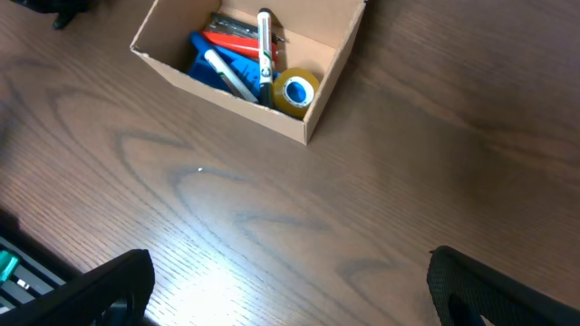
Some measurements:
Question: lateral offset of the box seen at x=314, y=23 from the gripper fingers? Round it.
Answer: Roughly 3 cm right for the box seen at x=314, y=23.

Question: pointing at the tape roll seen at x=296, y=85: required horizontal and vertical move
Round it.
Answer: Shift 1 cm right and 1 cm up.

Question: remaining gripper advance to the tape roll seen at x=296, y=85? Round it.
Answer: Around 27 cm forward.

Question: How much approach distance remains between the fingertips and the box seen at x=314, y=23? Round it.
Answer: I'd say 31 cm.

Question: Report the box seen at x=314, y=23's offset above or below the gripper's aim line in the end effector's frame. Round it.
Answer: Approximately 8 cm up.

